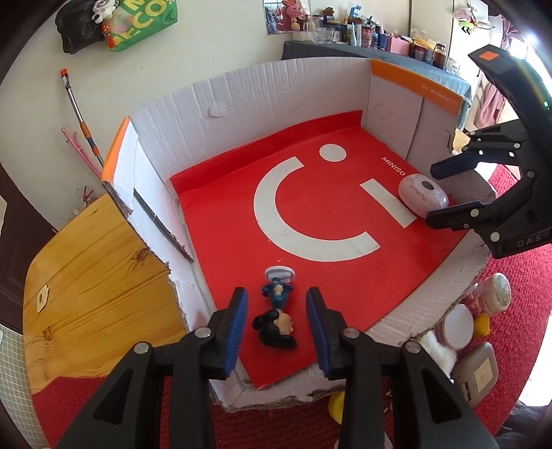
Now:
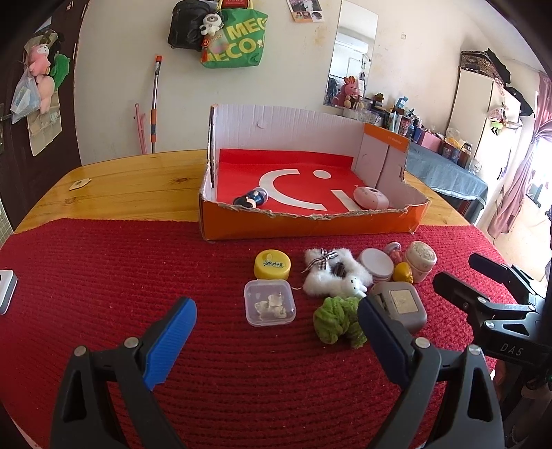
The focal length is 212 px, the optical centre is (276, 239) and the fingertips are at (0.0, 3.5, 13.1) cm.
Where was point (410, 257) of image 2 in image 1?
[490, 305]
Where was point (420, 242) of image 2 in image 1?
[497, 275]
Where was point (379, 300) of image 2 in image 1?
[464, 389]
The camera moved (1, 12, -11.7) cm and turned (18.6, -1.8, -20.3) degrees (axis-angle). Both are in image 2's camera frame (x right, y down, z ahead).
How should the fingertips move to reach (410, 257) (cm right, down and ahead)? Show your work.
Same point in image 1: (490, 305)
Lens distortion: too large to triangulate
Depth by eye ≈ 17.8 cm
Right of the camera ≈ 13.2 cm
Down from the camera ≈ 1.7 cm
Offset = (right, down, depth) − fingertips = (13.2, 1.7, 17.8) − (0.0, 3.5, 13.1) = (13.2, -1.8, 4.7) cm
Between the fingers? no
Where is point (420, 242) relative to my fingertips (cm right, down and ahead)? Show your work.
Same point in image 1: (497, 275)
Lens distortion: too large to triangulate
Depth by eye ≈ 18.7 cm
Right of the camera ≈ 15.2 cm
Down from the camera ≈ 0.3 cm
Offset = (right, down, depth) − fingertips = (15.2, 0.3, 18.7) − (0.0, 3.5, 13.1) = (15.2, -3.2, 5.6) cm
Between the fingers? no
